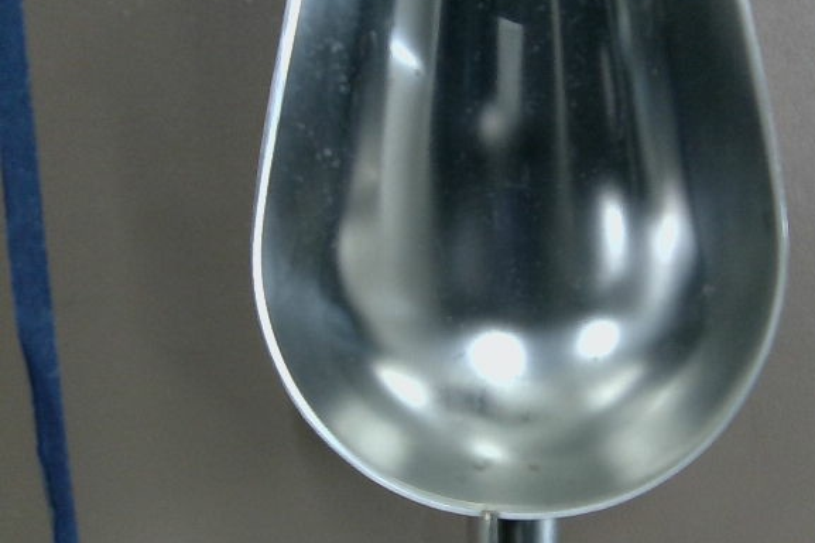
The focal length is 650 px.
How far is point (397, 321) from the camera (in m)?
0.15
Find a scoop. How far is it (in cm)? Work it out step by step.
Location: (519, 249)
Opposite edges: (254, 284), (781, 284)
Size in pixels = 781 - 254 = 527 px
Real size ~ 12.5 cm
Distance from the camera = focal length * real size / size in pixels = 650 * 12.5 / 527 = 15.4 cm
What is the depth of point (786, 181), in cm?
16.8
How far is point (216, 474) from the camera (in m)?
0.18
